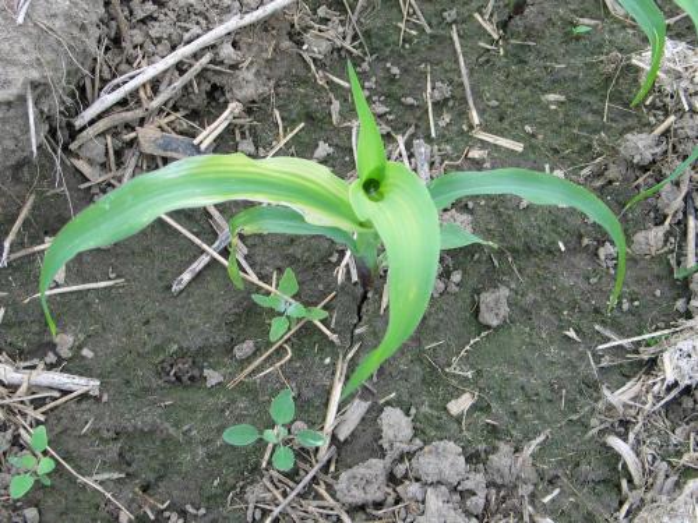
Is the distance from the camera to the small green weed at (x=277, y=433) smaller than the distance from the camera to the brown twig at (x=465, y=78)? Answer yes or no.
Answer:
Yes
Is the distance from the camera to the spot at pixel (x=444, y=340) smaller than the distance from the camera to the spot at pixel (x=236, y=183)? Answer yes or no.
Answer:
No
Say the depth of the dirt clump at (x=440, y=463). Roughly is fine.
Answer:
18 inches
